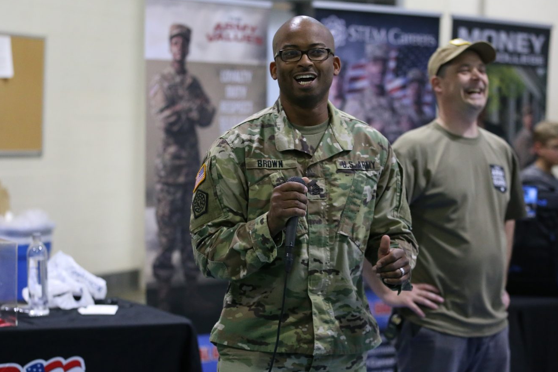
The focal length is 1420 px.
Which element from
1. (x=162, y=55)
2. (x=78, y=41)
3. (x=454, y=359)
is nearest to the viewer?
(x=454, y=359)

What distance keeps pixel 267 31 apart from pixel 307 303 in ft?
18.9

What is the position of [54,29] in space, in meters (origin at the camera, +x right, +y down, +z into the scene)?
(-1.63, -1.13, 10.29)

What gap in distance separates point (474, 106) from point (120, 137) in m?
6.98

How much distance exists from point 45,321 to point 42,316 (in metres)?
0.15

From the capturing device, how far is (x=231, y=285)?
3.22m

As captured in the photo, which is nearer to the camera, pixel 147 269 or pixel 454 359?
pixel 454 359

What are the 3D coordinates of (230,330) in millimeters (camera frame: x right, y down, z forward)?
(-106, 318, 3143)

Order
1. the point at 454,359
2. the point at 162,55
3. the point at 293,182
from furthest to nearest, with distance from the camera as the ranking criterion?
the point at 162,55 → the point at 454,359 → the point at 293,182

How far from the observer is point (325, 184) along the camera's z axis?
3209mm

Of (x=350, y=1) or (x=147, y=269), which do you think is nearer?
(x=147, y=269)

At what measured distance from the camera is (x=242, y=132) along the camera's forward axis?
10.6 ft

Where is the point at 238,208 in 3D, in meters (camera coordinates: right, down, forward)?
(-0.09, 0.05, 3.16)

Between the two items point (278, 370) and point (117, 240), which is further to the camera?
point (117, 240)

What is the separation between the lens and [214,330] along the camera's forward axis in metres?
3.21

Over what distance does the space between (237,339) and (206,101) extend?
17.3ft

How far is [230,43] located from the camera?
8.40m

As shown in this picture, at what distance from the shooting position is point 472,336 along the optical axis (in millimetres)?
4607

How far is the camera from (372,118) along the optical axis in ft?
26.1

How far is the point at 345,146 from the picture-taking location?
3.25m

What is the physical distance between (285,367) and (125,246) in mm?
8770

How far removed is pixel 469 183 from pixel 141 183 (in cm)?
740

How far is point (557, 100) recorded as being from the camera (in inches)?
442
